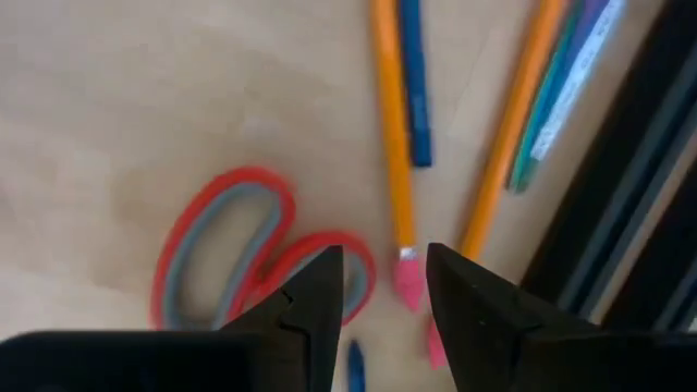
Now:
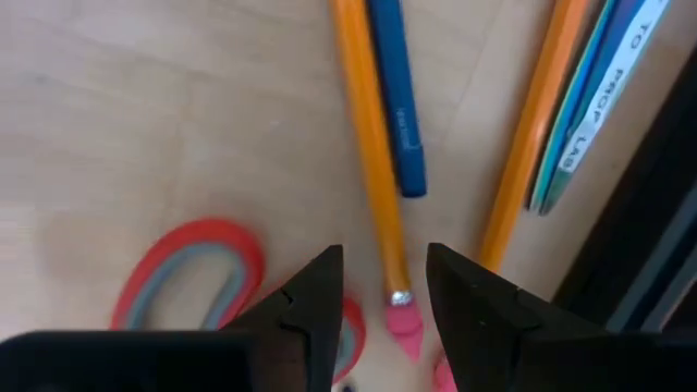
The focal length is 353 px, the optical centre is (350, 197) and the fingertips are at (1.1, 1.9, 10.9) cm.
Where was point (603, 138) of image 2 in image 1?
[564, 135]
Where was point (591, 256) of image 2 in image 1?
[557, 231]
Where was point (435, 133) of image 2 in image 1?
[440, 122]
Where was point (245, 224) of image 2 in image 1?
[284, 174]
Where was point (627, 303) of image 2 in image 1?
[585, 263]
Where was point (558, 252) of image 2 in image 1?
[531, 226]
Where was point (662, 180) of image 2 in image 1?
[607, 168]
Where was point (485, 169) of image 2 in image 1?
[476, 152]
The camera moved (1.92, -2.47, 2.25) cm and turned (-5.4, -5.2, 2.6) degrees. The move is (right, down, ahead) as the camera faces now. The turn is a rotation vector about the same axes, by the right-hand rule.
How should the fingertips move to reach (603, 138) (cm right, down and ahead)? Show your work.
Match in image 1: (564, 135)
Lens distortion: small
Corrected for the turn = (564, 135) rotated by (5.4, 5.2, -2.6) degrees = (612, 84)
Disparity in y = 84 - 138 = -54 px
Pixels from centre = 84 - 197 = -113 px
Depth = (focal length × move down - pixels from centre × move ahead) / disparity = (353 × (-2.47) - (-113) × 2.25) / (-54) = (-871.91 - (-254.25)) / (-54) = -617.66 / (-54) = 11.4 cm
Right of the camera = (x - centre x) × depth / focal length = (603 - 350) × 11.4 / 353 = 8.2 cm
Down from the camera = (y - centre y) × depth / focal length = (138 - 197) × 11.4 / 353 = -1.9 cm
From the fingertips = (right, down, depth) - fingertips = (8.2, -1.9, 11.4) - (1.1, 1.9, 10.9) = (7.1, -3.8, 0.5) cm
Between the fingers? no
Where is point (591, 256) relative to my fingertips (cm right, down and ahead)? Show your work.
Match in image 1: (557, 231)
Lens distortion: small
Corrected for the turn = (557, 231) rotated by (5.4, 5.2, -2.6) degrees = (602, 188)
Disparity in y = 188 - 256 = -68 px
Pixels from centre = 188 - 197 = -9 px
Depth = (focal length × move down - pixels from centre × move ahead) / disparity = (353 × (-2.47) - (-9) × 2.25) / (-68) = (-871.91 - (-20.25)) / (-68) = -851.66 / (-68) = 12.5 cm
Right of the camera ≈ 8.7 cm
Down from the camera ≈ 2.1 cm
From the fingertips = (right, down, depth) - fingertips = (8.7, 2.1, 12.5) - (1.1, 1.9, 10.9) = (7.6, 0.2, 1.6) cm
Between the fingers? no
